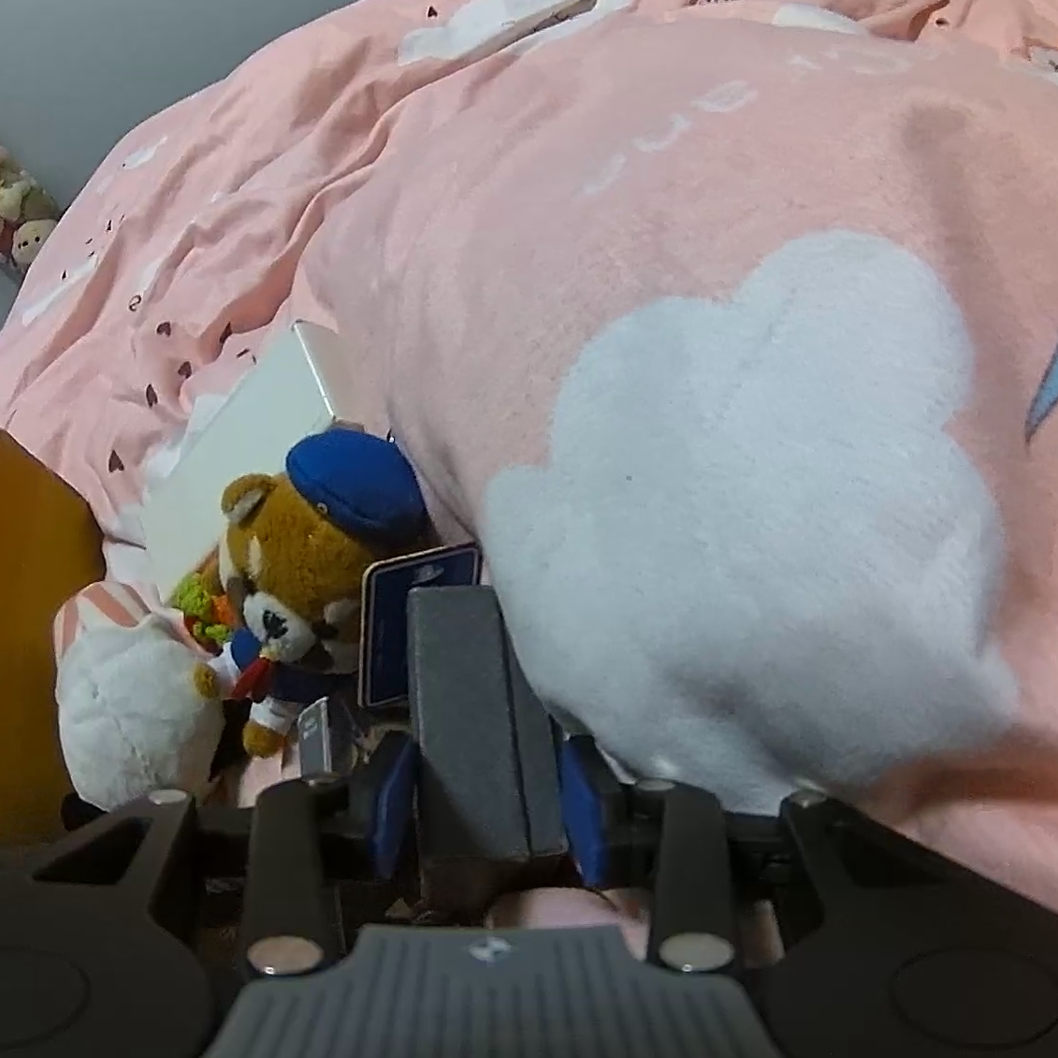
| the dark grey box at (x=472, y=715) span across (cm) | 2.5 |
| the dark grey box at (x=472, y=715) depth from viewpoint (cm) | 13.1 |
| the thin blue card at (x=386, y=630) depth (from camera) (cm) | 17.9 |
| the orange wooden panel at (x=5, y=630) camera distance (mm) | 283 |
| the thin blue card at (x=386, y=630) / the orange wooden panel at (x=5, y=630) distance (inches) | 9.3 |
